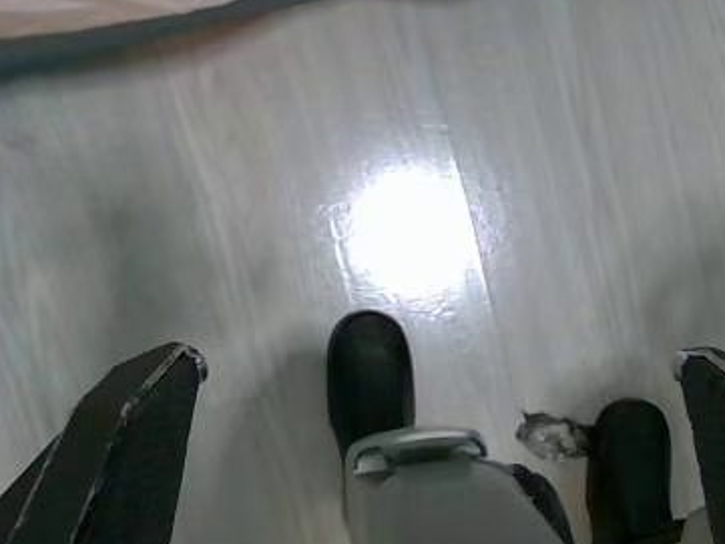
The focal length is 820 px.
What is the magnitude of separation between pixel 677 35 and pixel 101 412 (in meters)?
0.678

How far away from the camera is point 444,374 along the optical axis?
66.3 centimetres

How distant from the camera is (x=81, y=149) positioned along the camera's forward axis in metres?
0.638

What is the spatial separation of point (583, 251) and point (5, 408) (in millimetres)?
478

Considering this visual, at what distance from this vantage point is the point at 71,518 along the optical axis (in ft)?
0.242

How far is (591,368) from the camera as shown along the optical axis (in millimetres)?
670

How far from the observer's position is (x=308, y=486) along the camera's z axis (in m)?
0.658

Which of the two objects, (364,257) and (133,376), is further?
(364,257)

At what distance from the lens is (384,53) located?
64.7 centimetres

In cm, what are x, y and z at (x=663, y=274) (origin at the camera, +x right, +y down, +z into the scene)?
(25.1, 0.2, 67.0)

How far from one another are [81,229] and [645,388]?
474 mm

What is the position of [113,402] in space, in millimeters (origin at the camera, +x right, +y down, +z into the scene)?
(-27, 14, 90)

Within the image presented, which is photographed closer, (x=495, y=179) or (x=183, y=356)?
(x=183, y=356)

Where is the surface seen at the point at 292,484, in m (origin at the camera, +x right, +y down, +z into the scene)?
(-0.056, 0.171, 0.657)

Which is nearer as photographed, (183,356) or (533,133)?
(183,356)

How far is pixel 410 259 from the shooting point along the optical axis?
658 mm

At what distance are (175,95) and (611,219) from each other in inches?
14.33

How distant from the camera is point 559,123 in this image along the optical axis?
660 mm

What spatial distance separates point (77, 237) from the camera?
2.107ft

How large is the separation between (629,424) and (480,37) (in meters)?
0.335

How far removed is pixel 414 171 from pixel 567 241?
0.138 m
